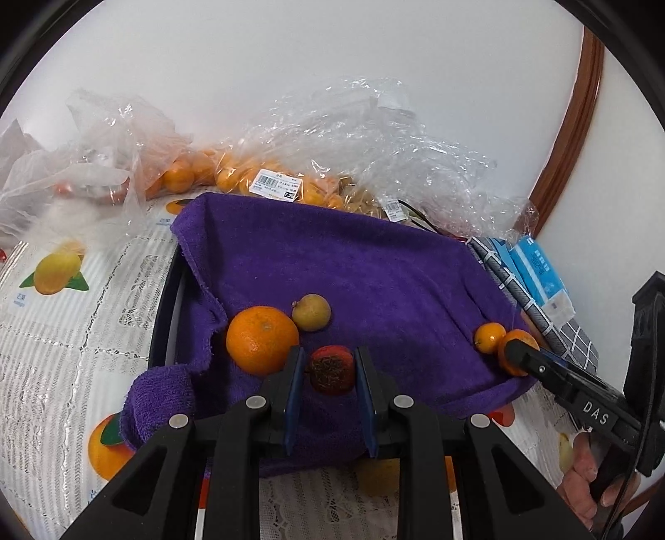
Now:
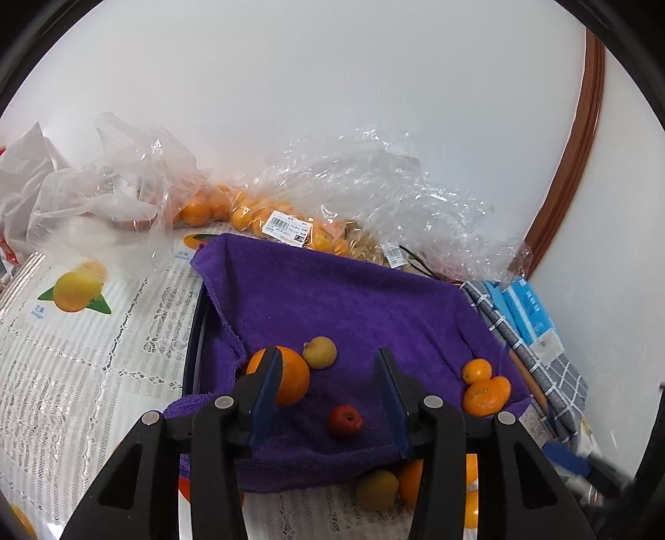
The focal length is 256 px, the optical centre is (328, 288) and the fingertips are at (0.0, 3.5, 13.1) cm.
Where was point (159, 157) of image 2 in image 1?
[129, 120]
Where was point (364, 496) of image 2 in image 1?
[365, 480]
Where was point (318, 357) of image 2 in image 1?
[309, 317]
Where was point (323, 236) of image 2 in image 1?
[315, 191]
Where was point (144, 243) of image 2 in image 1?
[122, 213]
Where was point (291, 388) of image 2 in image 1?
[276, 352]
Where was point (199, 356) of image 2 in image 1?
[175, 323]
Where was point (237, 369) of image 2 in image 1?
[213, 335]
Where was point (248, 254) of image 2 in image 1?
[232, 212]
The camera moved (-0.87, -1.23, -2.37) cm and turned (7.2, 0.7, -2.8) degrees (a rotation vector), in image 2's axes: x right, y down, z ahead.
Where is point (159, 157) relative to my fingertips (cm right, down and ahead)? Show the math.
Match in image 1: (129, 120)
Lens distortion: too large to triangulate
Estimated depth ~ 15.3 cm
Right of the camera ~ -13.7 cm
Down from the camera ~ -10.6 cm
Offset = (right, down, depth) - fingertips = (-13.7, -10.6, 15.3) - (0.0, 3.5, 13.1) = (-13.7, -14.1, 2.2) cm
Would closing now pinch that exact spot? no
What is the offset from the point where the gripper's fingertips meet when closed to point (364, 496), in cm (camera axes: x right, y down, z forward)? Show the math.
Match in image 1: (365, 480)
Lens distortion: too large to triangulate
Estimated depth ~ 11.2 cm
Right of the camera ~ 2.1 cm
Down from the camera ~ 12.2 cm
Offset = (right, down, depth) - fingertips = (2.1, 12.2, 11.2) - (0.0, 3.5, 13.1) = (2.1, 8.7, -1.9) cm
Would closing now pinch that exact spot? no
